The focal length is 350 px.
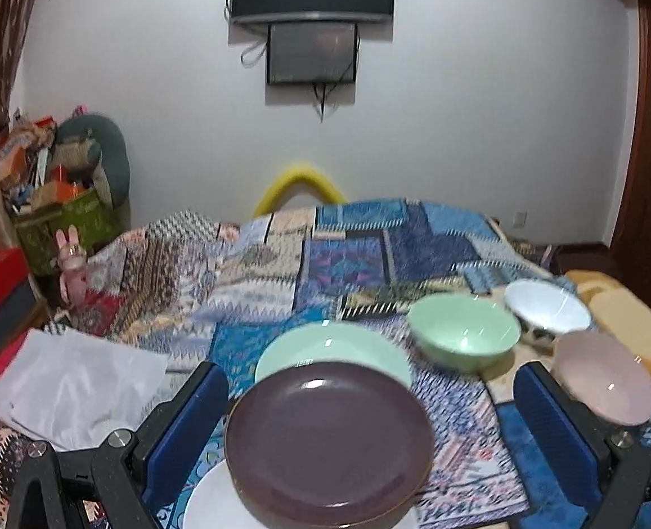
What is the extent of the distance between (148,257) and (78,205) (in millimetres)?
662

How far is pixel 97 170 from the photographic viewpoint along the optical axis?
1.309m

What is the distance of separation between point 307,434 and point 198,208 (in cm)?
152.6

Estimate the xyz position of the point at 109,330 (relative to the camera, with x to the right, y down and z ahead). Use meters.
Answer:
(-0.535, 0.157, 0.717)

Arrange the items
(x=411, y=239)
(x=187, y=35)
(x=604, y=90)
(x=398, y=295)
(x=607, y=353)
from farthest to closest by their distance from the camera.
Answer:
(x=604, y=90) > (x=187, y=35) > (x=411, y=239) > (x=398, y=295) > (x=607, y=353)

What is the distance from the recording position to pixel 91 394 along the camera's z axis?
509mm

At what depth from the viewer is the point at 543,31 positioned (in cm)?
127.1

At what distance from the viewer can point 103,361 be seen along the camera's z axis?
557mm

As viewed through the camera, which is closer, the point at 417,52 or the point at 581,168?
the point at 417,52

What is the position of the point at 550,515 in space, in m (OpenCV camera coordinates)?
(0.185, 0.221, 0.192)

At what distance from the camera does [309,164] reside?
1577mm

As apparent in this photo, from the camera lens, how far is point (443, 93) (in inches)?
57.02

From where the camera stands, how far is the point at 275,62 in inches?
50.71

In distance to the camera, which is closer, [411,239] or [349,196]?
[411,239]

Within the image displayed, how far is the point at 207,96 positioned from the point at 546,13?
1.823 m

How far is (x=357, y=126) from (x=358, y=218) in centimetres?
78.4

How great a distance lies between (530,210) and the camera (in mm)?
1763

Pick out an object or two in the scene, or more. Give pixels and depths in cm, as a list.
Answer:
- purple plate [330, 452]: 27.9 cm
